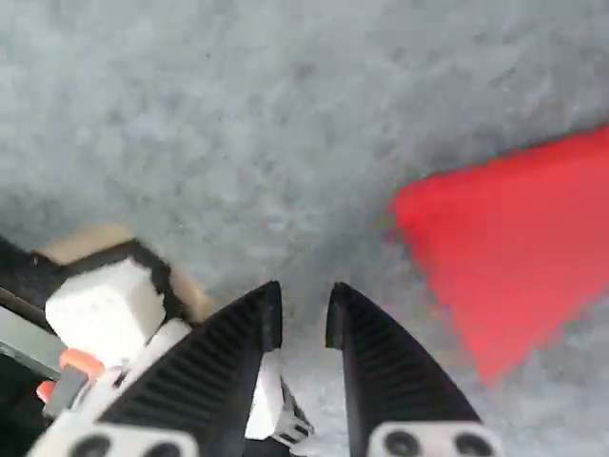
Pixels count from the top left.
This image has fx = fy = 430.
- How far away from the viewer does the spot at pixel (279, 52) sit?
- Depth: 8.9 centimetres.
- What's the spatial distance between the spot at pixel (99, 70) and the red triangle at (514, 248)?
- approx 11.0 centimetres
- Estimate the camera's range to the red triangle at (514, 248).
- The red triangle at (514, 248) sits about 10.1 centimetres away.
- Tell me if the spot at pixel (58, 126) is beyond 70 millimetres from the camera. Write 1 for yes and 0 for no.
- 1
